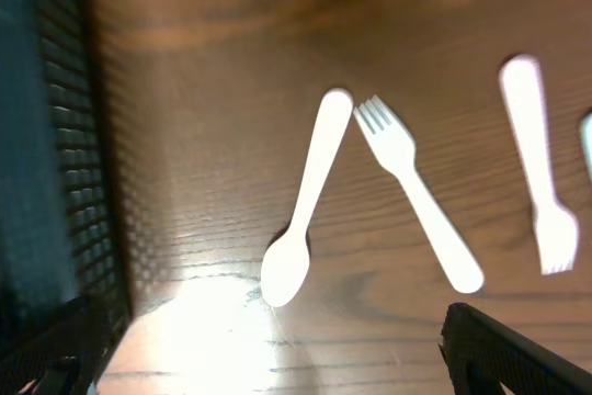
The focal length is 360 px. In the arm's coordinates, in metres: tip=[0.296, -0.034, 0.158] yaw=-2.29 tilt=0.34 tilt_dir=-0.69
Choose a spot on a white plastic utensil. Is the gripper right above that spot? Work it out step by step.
White plastic utensil: at (287, 257)
Spot straight below the gripper: (276, 221)
Offset right in the image ~ 0.008 m
Offset up in the image ~ -0.027 m
Image right, in the arm's axes = (cos(yaw), sin(yaw)) = (cos(-2.29), sin(-2.29)) = (-0.659, -0.752)
Image up, in the arm's axes = (-sin(yaw), cos(yaw)) = (0.752, -0.659)
Move = offset right * image right + offset up * image up = 0.008 * (-0.659, -0.752) + (-0.027) * (0.752, -0.659) = (-0.026, 0.012) m
Goal = tip + move = (0.296, -0.034) + (-0.026, 0.012) = (0.270, -0.022) m
Length of the move = sqrt((-0.026)**2 + 0.012**2) = 0.029 m
Lined up (within 0.02 m)? 0.029 >= 0.02, so no
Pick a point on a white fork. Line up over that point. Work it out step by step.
White fork: at (391, 143)
Spot straight below the gripper: (276, 221)
Offset right in the image ~ 0.083 m
Offset up in the image ~ 0.059 m
Image right, in the arm's axes = (cos(yaw), sin(yaw)) = (cos(-2.29), sin(-2.29)) = (-0.659, -0.752)
Image up, in the arm's axes = (-sin(yaw), cos(yaw)) = (0.752, -0.659)
Move = offset right * image right + offset up * image up = 0.083 * (-0.659, -0.752) + 0.059 * (0.752, -0.659) = (-0.010, -0.101) m
Goal = tip + move = (0.296, -0.034) + (-0.010, -0.101) = (0.286, -0.135) m
Length of the move = sqrt((-0.010)**2 + (-0.101)**2) = 0.101 m
Lined up before the move (within 0.02 m)? 0.101 >= 0.02, so no
